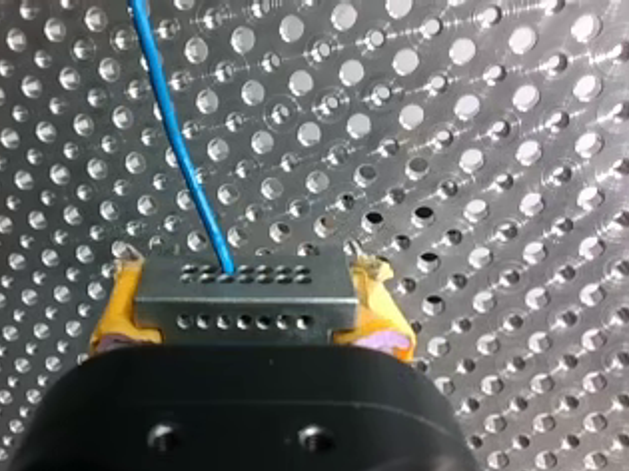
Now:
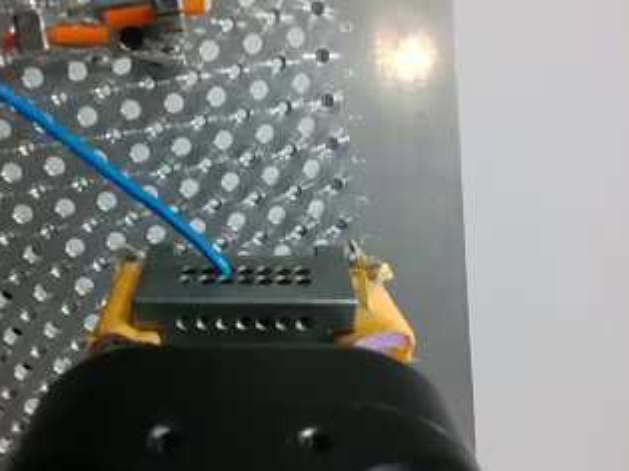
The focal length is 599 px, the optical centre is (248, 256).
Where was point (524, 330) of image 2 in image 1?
out of view
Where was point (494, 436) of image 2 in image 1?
out of view
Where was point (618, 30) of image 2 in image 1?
out of view
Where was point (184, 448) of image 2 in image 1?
on the gripper
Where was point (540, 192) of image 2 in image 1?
out of view
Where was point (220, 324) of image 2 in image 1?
moved
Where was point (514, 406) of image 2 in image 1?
out of view
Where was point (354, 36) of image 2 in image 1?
out of view
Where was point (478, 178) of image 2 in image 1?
out of view
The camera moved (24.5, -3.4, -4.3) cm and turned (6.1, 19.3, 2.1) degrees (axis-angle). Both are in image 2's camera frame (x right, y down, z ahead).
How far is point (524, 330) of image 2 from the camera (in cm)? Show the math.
Same point in image 1: out of view, so can't triangulate
Estimated depth ~ 36.9 cm
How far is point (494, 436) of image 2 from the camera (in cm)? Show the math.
Same point in image 1: out of view, so can't triangulate
Estimated depth ~ 38.4 cm
